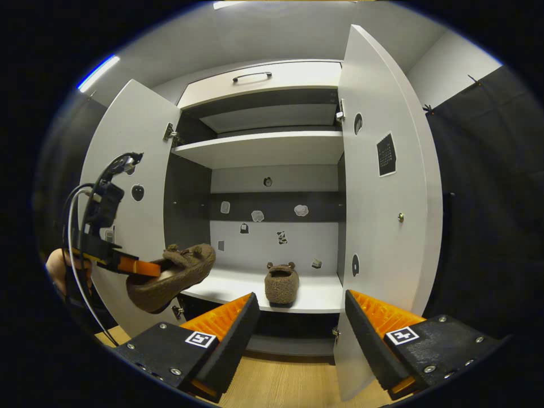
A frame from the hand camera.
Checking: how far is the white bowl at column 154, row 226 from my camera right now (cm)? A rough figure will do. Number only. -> no white bowl in this image
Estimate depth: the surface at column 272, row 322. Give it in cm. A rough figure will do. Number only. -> 53
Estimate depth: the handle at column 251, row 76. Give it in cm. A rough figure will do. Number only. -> 43
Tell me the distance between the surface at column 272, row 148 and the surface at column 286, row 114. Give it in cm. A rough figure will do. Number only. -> 20
